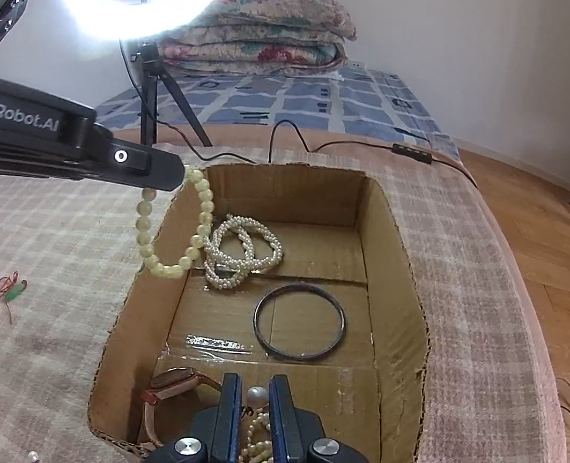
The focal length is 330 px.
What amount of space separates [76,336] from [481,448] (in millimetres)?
327

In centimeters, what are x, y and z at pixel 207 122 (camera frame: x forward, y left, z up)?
(65.8, 15.6, 23.3)

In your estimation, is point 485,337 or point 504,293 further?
point 504,293

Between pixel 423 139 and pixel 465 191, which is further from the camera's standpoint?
pixel 423 139

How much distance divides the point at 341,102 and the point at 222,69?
502 millimetres

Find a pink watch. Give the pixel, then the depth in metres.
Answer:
(165, 391), 0.169 metres

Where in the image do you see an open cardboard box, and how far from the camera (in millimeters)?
[400,267], 219 millimeters

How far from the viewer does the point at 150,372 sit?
19.1 centimetres

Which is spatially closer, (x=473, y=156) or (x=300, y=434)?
(x=300, y=434)

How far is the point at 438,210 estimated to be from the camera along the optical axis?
389mm

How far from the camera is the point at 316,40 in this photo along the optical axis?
97.3 cm

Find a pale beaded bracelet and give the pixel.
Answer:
(172, 224)

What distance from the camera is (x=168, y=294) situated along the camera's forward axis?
233 mm

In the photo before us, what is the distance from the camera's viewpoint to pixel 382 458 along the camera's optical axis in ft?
0.510

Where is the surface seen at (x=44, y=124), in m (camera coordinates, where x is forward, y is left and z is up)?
(0.070, 0.063, 0.033)

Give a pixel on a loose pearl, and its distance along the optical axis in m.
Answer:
[34,457], 0.134 m

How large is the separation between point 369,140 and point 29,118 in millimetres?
552

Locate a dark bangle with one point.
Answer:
(299, 320)

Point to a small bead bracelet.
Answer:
[255,446]

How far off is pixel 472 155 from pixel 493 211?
55.9 cm

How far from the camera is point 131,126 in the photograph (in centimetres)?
64.9

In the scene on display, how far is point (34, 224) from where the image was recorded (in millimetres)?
348

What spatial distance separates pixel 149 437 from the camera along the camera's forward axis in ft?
0.491
